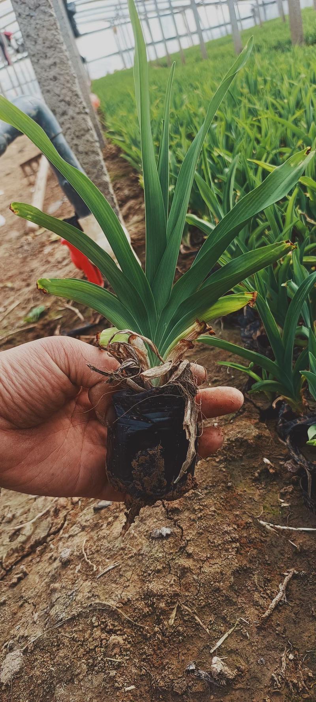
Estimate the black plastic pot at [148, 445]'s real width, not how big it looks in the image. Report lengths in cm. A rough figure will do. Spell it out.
five centimetres
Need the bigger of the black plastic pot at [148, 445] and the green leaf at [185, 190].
the green leaf
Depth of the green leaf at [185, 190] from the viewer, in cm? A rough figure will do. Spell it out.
thirty-seven centimetres
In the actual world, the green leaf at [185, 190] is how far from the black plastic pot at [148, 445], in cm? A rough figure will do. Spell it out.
sixteen centimetres
